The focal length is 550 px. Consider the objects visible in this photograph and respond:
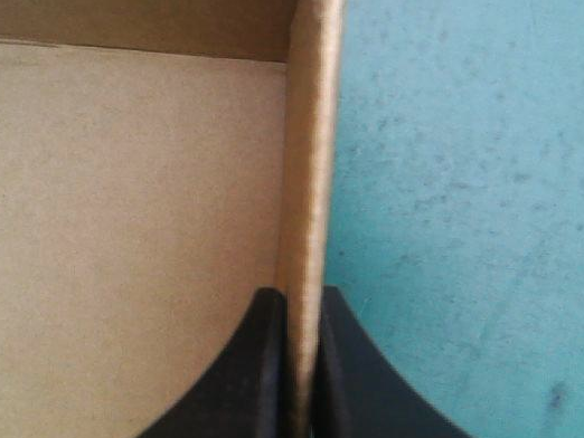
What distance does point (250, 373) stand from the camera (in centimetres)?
8.6

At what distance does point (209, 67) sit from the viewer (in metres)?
0.167

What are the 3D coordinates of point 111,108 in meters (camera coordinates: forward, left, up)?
(0.169, 0.056, 0.034)

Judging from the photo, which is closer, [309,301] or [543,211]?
[309,301]

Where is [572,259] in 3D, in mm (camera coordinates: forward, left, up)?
(178, -89, -13)

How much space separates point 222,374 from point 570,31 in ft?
0.499

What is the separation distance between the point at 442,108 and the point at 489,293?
0.061 m

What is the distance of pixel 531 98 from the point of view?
0.173 metres

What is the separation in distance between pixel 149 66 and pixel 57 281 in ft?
0.244

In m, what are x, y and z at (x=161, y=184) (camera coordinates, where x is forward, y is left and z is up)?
(0.174, 0.041, 0.011)

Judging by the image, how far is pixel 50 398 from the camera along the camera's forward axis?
185 mm

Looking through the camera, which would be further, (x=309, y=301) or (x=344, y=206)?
(x=344, y=206)

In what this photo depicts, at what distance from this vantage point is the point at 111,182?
0.174m

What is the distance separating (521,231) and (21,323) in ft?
0.534

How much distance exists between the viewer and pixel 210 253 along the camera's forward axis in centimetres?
17.8

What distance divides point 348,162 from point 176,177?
0.055 metres

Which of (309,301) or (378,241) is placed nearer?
(309,301)

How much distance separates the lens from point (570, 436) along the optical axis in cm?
18.5

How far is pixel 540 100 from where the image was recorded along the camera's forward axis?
0.173 metres

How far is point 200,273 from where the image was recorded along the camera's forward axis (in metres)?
0.179

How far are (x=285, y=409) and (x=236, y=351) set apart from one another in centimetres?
1.2
